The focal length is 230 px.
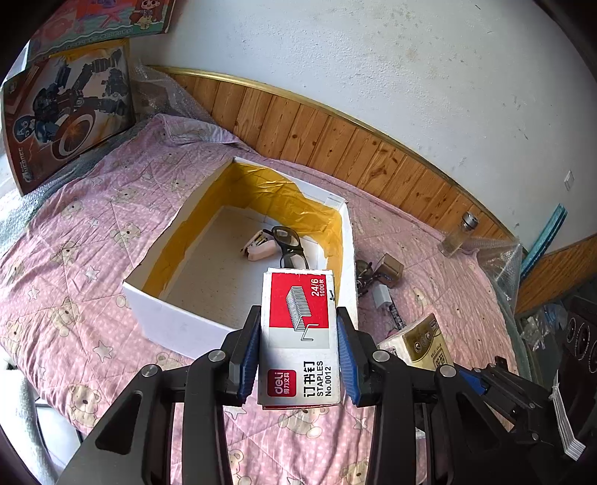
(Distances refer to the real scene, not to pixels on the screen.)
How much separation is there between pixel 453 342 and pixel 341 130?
662 mm

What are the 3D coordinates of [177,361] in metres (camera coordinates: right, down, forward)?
(-0.149, 0.133, 0.231)

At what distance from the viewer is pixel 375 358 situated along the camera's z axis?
3.01 inches

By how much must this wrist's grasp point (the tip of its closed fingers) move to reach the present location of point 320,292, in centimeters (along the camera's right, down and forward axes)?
(1.1, -1.5, -1.5)

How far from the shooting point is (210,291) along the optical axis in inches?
12.45

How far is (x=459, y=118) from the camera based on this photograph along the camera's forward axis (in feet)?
1.69

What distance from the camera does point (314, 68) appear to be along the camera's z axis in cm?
50.7

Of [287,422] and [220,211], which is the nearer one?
[287,422]

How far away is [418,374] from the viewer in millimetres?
70

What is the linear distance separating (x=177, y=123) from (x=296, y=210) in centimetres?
47.3

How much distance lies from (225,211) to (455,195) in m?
0.79

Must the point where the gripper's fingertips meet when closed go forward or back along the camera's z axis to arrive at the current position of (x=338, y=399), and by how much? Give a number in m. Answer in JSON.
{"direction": "back", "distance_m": 0.043}

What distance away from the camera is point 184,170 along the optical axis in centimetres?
50.0

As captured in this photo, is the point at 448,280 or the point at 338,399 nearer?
the point at 338,399

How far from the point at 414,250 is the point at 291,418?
23.09 inches

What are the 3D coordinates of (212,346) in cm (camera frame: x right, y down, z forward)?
(-8.3, 9.0, 19.8)

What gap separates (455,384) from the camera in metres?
0.06

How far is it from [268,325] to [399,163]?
2.421ft

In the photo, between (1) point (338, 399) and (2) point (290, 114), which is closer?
(1) point (338, 399)

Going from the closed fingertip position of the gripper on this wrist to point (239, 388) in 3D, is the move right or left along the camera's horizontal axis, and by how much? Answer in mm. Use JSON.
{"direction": "left", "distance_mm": 20}

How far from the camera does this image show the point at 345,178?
732 millimetres

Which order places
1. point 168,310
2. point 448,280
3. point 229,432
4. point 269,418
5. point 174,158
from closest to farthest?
point 168,310, point 229,432, point 269,418, point 174,158, point 448,280

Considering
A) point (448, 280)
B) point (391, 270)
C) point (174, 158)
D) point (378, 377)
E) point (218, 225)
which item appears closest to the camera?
point (378, 377)

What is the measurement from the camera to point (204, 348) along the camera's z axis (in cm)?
20.7

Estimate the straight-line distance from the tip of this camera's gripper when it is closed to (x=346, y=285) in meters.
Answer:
0.16

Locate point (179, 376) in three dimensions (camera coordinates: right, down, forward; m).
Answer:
(-0.045, 0.047, 0.069)
